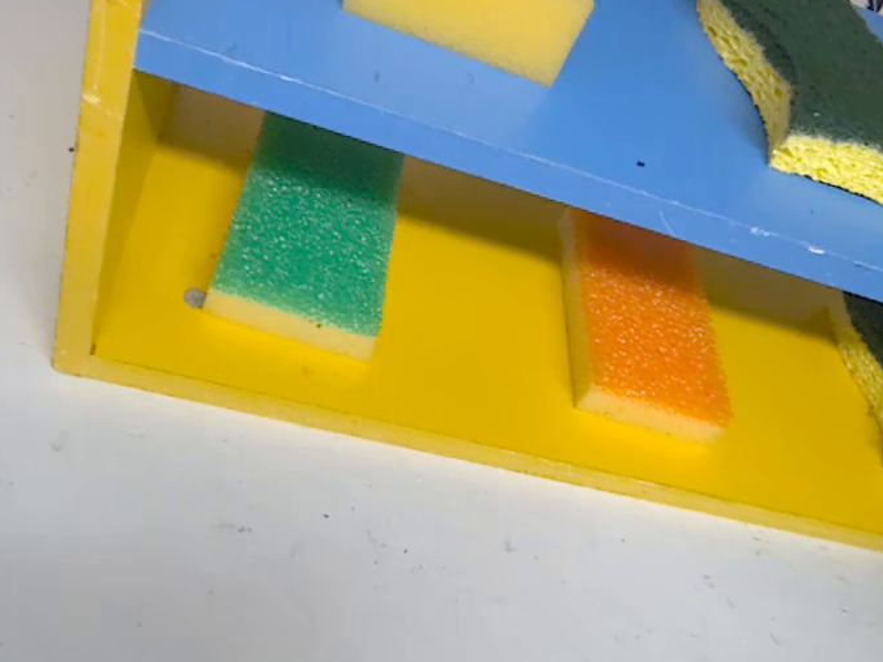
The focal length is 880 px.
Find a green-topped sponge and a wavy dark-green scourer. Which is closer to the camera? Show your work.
Green-topped sponge: pixel (308, 235), depth ≈ 36.0 cm
Wavy dark-green scourer: pixel (831, 78), depth ≈ 30.3 cm
Depths: 30.3 < 36.0
Closer to the camera: wavy dark-green scourer
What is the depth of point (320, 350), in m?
0.350
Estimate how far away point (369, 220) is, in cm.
38.0
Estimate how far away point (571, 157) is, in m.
0.259
